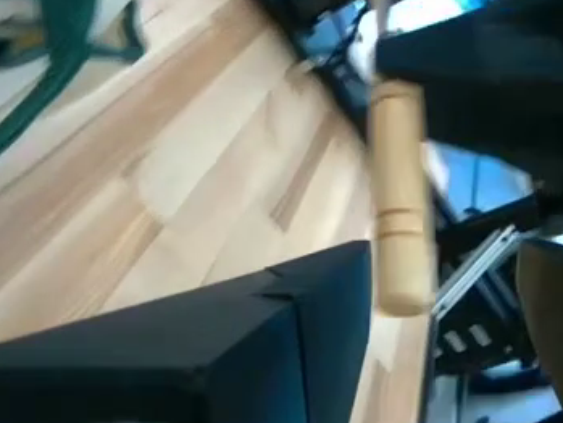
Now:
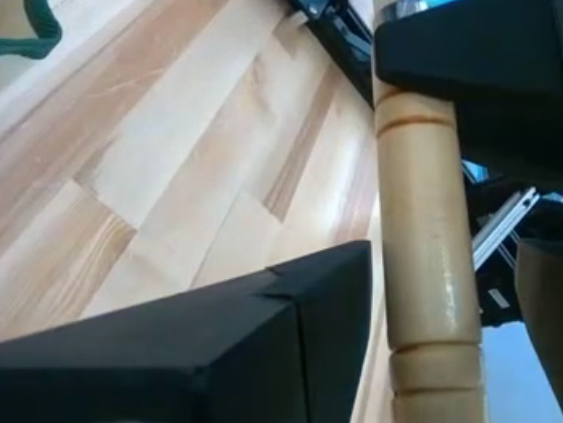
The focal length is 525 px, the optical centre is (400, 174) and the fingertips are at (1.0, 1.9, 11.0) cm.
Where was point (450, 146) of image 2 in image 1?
[420, 114]
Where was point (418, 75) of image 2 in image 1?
[400, 67]
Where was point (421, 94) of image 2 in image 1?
[401, 79]
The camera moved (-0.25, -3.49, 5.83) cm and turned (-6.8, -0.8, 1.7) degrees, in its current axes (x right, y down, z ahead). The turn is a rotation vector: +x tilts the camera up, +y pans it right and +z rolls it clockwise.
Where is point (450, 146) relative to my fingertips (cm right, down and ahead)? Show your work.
Match in image 1: (420, 114)
Lens distortion: small
Without the rotation = (420, 114) rotated by (6.8, 0.8, -1.7) degrees = (425, 49)
Shift in y = 49 - 146 = -97 px
Pixels from centre = 49 - 174 = -125 px
Depth = (focal length * move down - pixels from centre * move ahead) / shift = (525 * (-3.49) - (-125) * 5.83) / (-97) = (-1832.25 - (-728.75)) / (-97) = -1103.5 / (-97) = 11.4 cm
Right of the camera = (x - centre x) * depth / focal length = (450 - 400) * 11.4 / 525 = 1.1 cm
Down from the camera = (y - centre y) * depth / focal length = (146 - 174) * 11.4 / 525 = -0.6 cm
From the fingertips = (right, down, depth) - fingertips = (1.1, -0.6, 11.4) - (1.0, 1.9, 11.0) = (0.1, -2.5, 0.4) cm
Between the fingers? no
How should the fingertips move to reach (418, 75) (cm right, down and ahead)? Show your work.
Match in image 1: (400, 67)
Lens distortion: small
Without the rotation = (400, 67) rotated by (6.8, 0.8, -1.7) degrees = (403, 0)
Shift in y = 0 - 75 = -75 px
Pixels from centre = 0 - 174 = -174 px
Depth = (focal length * move down - pixels from centre * move ahead) / shift = (525 * (-3.49) - (-174) * 5.83) / (-75) = (-1832.25 - (-1014.42)) / (-75) = -817.83 / (-75) = 10.9 cm
Right of the camera = (x - centre x) * depth / focal length = (418 - 400) * 10.9 / 525 = 0.4 cm
Down from the camera = (y - centre y) * depth / focal length = (75 - 174) * 10.9 / 525 = -2.1 cm
From the fingertips = (right, down, depth) - fingertips = (0.4, -2.1, 10.9) - (1.0, 1.9, 11.0) = (-0.6, -4.0, -0.1) cm
Between the fingers? no
